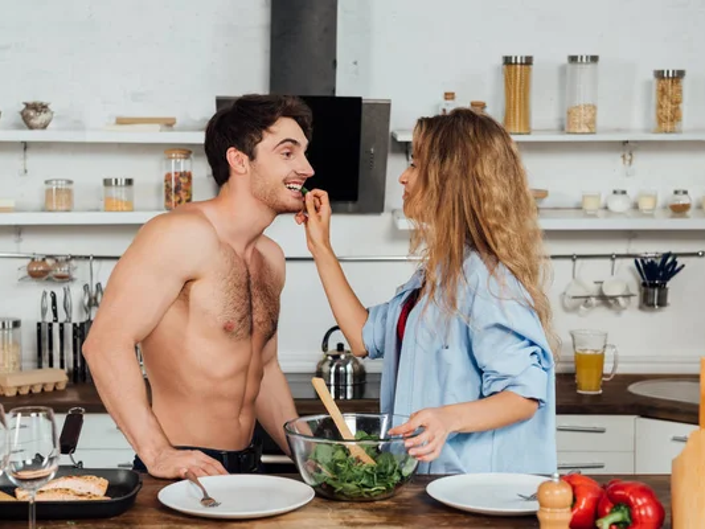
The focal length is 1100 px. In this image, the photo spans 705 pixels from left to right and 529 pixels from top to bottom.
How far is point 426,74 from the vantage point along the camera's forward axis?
179 inches

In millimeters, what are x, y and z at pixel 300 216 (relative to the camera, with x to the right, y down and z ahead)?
(-138, -129, 2932)

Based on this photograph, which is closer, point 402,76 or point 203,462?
point 203,462

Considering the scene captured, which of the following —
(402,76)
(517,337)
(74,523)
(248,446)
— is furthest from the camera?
(402,76)

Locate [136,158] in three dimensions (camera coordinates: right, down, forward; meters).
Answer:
(-0.88, -0.43, 4.46)

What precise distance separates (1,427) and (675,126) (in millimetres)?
3339

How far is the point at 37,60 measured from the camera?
442 centimetres

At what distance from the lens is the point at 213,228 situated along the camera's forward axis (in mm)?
2875

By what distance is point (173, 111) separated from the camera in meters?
4.47

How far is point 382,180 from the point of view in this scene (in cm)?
444

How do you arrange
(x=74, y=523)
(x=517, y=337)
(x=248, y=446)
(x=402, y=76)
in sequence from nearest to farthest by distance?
(x=74, y=523) → (x=517, y=337) → (x=248, y=446) → (x=402, y=76)

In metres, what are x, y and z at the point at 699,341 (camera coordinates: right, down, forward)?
(1.47, 0.33, 4.69)

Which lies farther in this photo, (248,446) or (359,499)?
(248,446)

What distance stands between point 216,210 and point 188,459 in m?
0.83

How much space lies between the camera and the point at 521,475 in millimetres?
2225

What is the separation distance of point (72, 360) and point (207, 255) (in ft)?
5.80

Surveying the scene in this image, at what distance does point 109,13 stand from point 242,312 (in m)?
2.00

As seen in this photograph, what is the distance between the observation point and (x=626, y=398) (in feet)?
13.4

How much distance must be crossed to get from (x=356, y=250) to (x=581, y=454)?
1.25m

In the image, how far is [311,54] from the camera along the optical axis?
4.24m

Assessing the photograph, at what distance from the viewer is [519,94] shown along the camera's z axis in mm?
4298

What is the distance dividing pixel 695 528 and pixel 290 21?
9.61 ft
